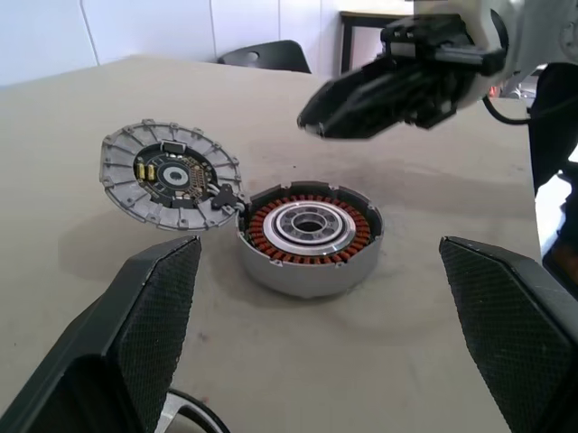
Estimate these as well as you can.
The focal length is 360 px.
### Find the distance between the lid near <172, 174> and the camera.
approximately 22.9cm

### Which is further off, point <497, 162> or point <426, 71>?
point <497, 162>

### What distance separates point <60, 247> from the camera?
approximately 24.7cm

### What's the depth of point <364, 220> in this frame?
approximately 23.3cm

